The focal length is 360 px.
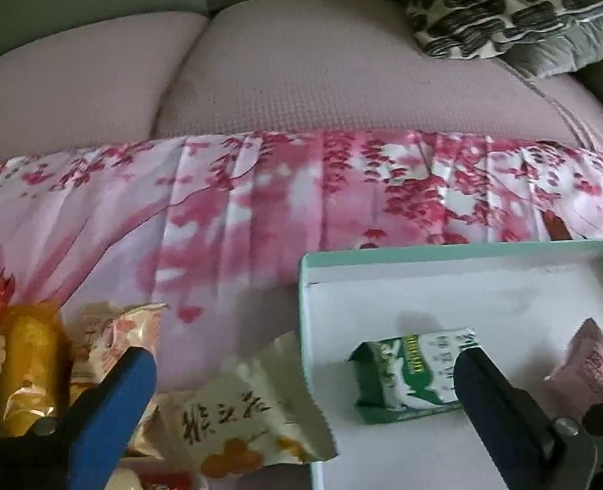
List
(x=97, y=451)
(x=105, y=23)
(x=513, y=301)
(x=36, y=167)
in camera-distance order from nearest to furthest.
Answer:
(x=97, y=451) < (x=513, y=301) < (x=36, y=167) < (x=105, y=23)

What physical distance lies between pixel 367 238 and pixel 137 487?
209 millimetres

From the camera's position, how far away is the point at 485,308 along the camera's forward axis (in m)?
0.21

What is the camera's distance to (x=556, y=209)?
0.28m

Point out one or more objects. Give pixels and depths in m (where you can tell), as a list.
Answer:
- white packet (246, 417): 0.147 m
- pink cake-roll packet (602, 373)
- green snack packet (407, 376): 0.163 m

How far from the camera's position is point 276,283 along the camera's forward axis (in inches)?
8.80

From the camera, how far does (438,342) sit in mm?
175

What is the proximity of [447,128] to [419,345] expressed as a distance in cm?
26.2

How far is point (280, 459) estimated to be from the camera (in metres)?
0.13

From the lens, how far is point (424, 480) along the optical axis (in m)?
0.15

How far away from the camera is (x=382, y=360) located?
169 mm

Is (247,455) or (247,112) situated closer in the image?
(247,455)

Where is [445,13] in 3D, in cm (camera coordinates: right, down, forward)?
(19.9, -32.3, 39.5)

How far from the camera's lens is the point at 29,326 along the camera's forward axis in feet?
0.52

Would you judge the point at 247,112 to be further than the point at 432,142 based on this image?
Yes

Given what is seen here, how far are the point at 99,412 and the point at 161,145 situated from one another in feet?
0.95

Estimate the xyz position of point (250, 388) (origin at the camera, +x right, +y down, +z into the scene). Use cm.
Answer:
(-2.4, 6.7, 15.9)
